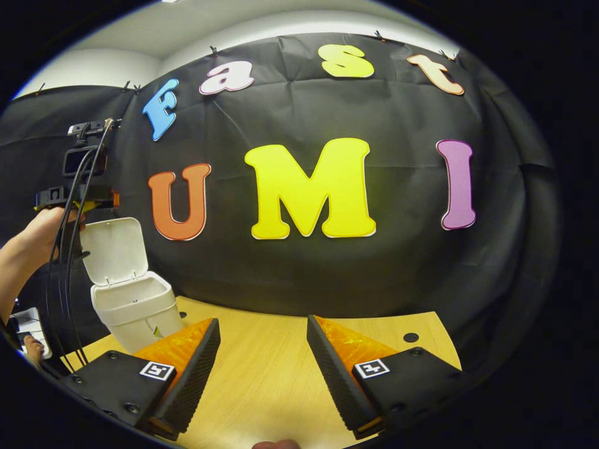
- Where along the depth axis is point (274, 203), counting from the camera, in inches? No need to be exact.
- Around 23 inches.
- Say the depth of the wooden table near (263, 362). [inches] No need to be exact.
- Close to 17 inches.
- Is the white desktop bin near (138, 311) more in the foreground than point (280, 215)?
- yes
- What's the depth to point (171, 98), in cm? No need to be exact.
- Its depth is about 61 centimeters.
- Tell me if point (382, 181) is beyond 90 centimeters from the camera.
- no
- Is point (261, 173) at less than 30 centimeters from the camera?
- no
